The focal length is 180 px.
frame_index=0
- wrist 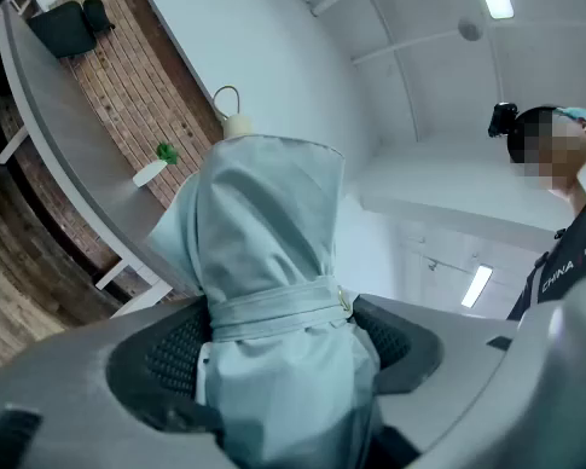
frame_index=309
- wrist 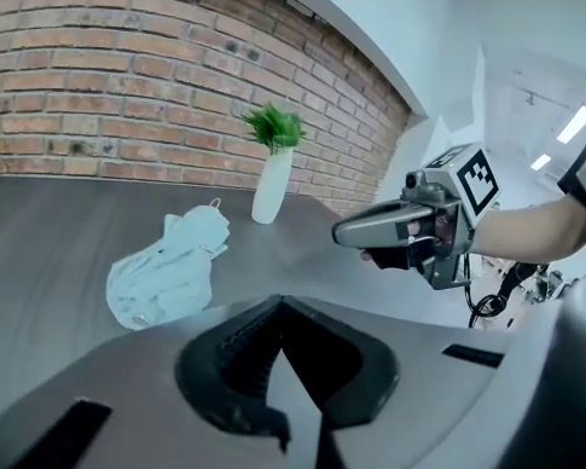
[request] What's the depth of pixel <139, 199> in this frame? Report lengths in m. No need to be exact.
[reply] 0.4
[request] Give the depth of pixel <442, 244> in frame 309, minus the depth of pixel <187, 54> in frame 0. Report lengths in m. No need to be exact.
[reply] -0.5
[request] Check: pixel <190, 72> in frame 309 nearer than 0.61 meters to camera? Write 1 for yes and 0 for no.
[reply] 1
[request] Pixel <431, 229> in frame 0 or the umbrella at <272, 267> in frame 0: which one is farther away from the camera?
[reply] pixel <431, 229> in frame 0
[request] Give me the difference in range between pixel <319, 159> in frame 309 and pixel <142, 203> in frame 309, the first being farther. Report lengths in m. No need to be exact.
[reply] 0.4
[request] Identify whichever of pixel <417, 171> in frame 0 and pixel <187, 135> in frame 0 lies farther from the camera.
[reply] pixel <417, 171> in frame 0
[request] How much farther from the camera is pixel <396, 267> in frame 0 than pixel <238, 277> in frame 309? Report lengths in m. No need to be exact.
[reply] 2.9
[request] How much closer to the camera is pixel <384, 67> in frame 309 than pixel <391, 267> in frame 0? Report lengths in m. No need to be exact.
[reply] 2.4
